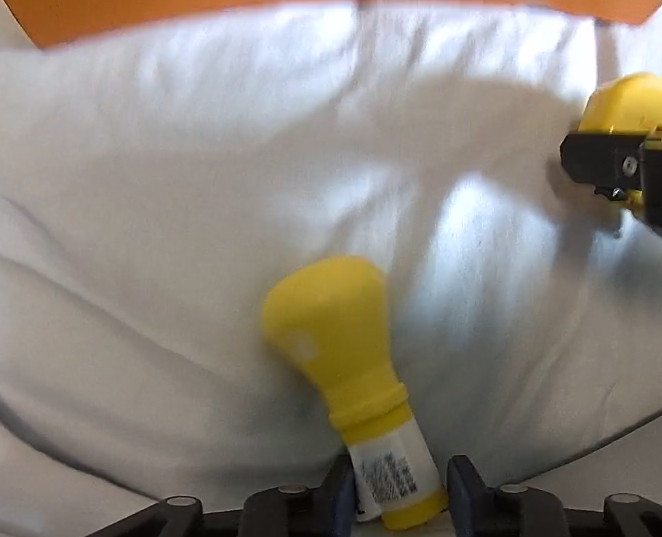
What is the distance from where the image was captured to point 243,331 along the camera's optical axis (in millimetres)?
170

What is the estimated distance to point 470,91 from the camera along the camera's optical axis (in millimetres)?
189

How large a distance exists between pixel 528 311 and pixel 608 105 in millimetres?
85

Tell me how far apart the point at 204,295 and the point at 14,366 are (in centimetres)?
8.0

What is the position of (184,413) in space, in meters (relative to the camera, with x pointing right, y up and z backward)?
(-0.052, -0.048, -0.167)

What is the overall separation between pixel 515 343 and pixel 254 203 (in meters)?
0.105

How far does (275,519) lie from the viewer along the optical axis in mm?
85

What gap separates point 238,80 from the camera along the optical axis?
0.615 feet

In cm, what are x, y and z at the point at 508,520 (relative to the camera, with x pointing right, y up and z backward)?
(3.5, -5.0, -8.8)

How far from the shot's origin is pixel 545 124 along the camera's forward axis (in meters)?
0.188

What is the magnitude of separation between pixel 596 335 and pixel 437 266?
72 mm

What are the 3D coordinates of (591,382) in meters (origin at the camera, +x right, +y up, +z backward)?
(0.101, -0.043, -0.177)

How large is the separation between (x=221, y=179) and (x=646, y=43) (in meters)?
0.222

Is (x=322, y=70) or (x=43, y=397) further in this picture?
(x=322, y=70)

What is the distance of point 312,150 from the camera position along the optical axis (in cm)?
18.0

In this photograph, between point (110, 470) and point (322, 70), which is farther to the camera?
point (322, 70)

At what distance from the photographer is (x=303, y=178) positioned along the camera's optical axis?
0.581 feet

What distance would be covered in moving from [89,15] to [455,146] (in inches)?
6.47

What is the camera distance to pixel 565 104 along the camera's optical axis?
7.55 inches

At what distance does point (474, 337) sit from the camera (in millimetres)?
172
